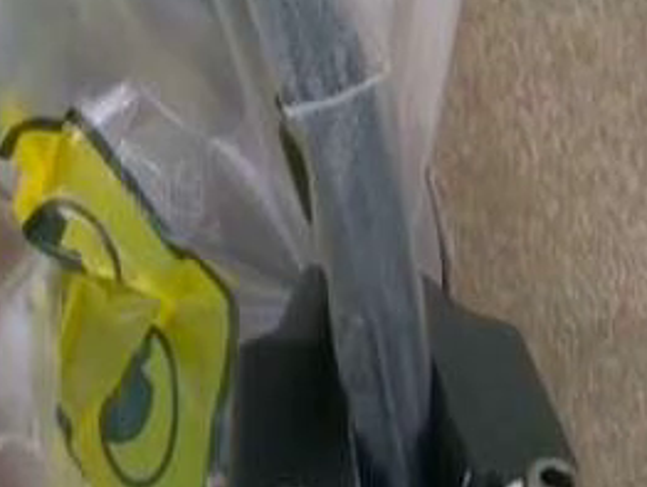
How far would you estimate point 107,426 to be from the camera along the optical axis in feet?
0.429

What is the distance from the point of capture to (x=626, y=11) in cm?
43.7

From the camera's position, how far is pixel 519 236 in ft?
1.352

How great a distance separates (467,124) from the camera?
1.436 ft

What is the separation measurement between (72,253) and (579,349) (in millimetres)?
310

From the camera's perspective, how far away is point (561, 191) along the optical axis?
41.5 centimetres

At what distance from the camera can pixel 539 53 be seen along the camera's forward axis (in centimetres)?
44.1

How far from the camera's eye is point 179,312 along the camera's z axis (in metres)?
0.126

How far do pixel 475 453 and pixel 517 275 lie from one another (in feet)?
1.064

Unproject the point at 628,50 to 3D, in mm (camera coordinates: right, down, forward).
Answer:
(158, -75, 430)

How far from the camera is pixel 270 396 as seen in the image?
0.325ft

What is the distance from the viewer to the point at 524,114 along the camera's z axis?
1.419ft

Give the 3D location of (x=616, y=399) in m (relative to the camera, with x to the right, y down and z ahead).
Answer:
(0.135, 0.054, 0.376)

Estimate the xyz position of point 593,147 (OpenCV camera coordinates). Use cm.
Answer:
(13.7, -3.6, 41.8)

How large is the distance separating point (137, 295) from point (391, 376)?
0.157 feet

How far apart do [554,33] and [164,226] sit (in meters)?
0.363
